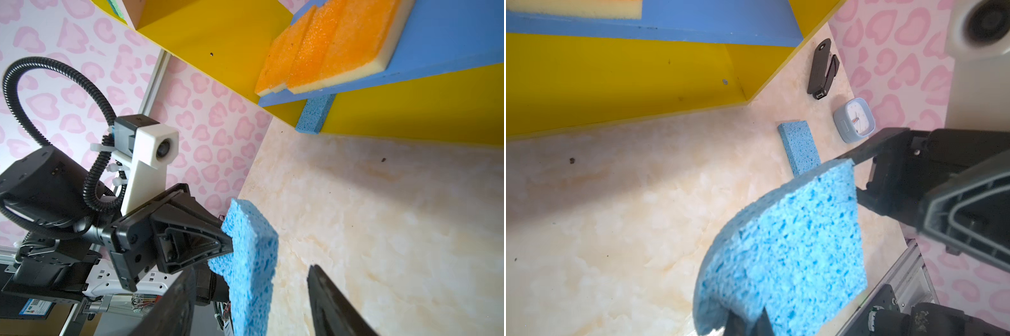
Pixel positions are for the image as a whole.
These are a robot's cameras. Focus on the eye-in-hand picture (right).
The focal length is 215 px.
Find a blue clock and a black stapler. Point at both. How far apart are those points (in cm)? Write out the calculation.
Blue clock: pixel (854, 119), depth ~ 51.0 cm
Black stapler: pixel (821, 71), depth ~ 49.0 cm
Difference across the image ~ 13.0 cm
Depth difference = 51.0 - 49.0 = 2.0 cm
Total distance = sqrt(difference across the image**2 + depth difference**2) = sqrt(13.0**2 + 2.0**2) = 13.2 cm
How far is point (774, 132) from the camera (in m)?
0.41
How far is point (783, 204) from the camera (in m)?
0.09
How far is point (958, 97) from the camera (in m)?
0.14
